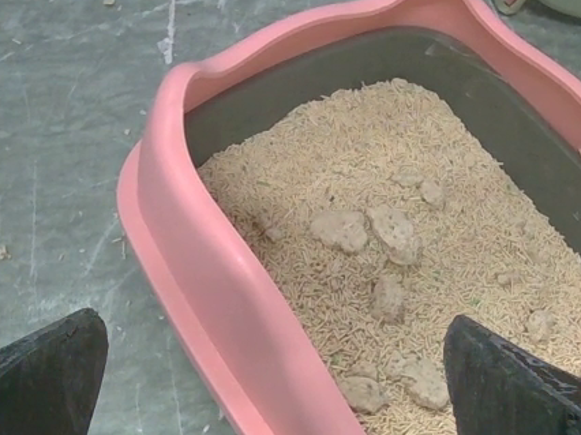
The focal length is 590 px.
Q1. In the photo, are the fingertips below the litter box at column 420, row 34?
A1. yes

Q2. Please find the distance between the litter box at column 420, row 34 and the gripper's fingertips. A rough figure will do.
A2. 32 centimetres

